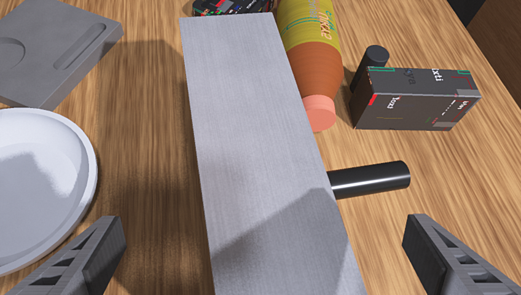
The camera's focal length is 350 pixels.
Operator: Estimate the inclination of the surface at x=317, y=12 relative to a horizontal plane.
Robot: 8°
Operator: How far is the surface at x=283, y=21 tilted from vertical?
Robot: 26°
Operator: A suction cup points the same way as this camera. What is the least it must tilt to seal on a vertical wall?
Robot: 58°
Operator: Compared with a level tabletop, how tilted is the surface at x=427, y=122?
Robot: 90°
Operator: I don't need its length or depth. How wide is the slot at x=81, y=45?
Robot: 13 millimeters
